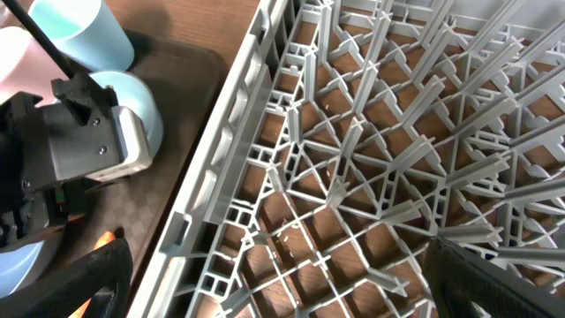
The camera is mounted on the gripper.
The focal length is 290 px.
Query: is the spot at pixel 54,299 behind the spot at pixel 387,246 depth-wise
True or false?
Result: False
Query: Between the spot at pixel 127,80 and the spot at pixel 50,137, which is nearer the lens?
Result: The spot at pixel 50,137
Query: At what distance from the camera does the spot at pixel 150,291 appear?
Result: 19.1 centimeters
Query: What is the depth value of the spot at pixel 196,49?
Result: 35.8 centimeters
Query: how about the spot at pixel 273,256, is it farther than 20 centimeters from the camera
True or false?
Result: True
Query: If you measured straight from the spot at pixel 150,291 to the spot at pixel 50,137 with a ruler, what would you get?
Result: 12.1 centimeters
